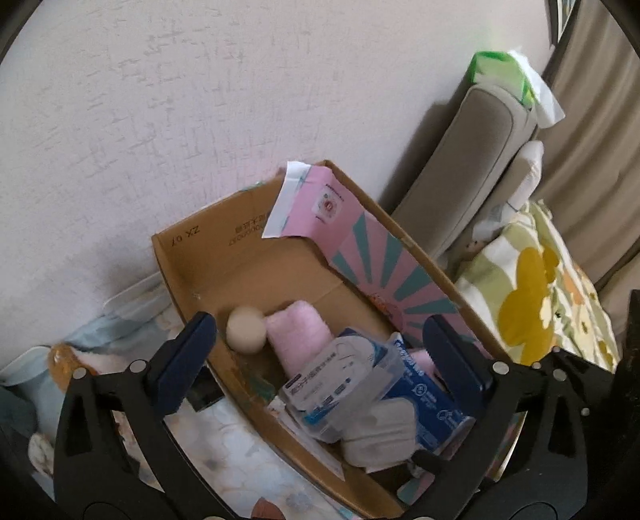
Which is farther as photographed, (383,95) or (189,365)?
(383,95)

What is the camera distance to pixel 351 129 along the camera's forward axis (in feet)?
0.796

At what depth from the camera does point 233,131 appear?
16.8 centimetres

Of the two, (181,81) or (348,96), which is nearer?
(181,81)

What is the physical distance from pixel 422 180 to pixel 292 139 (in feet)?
0.607

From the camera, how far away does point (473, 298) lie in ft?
1.366

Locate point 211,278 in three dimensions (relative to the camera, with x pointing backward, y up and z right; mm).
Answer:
(-231, -25, -109)

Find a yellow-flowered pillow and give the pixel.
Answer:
(536,296)

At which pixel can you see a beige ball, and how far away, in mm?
(245,329), 194 mm

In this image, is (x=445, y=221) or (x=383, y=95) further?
(x=445, y=221)

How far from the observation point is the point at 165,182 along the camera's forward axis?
0.529ft

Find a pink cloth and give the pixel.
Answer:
[298,332]

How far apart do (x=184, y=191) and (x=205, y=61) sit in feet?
0.352

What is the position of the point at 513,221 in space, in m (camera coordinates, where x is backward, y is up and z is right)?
(-0.451, 0.076, 0.462)

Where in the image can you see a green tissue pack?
(504,72)

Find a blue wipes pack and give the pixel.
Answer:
[423, 395]

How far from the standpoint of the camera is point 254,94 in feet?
0.501

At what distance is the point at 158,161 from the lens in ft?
0.475

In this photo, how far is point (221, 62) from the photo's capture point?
0.382 feet

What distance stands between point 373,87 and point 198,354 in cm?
26.4

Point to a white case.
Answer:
(380, 436)

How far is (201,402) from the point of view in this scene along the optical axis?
0.556 ft

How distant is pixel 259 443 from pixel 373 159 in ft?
1.145
